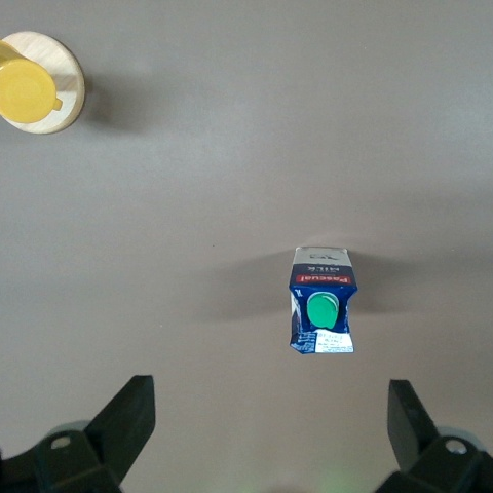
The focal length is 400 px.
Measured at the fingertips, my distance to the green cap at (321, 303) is 9 in.
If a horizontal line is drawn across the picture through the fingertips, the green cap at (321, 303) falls above it.
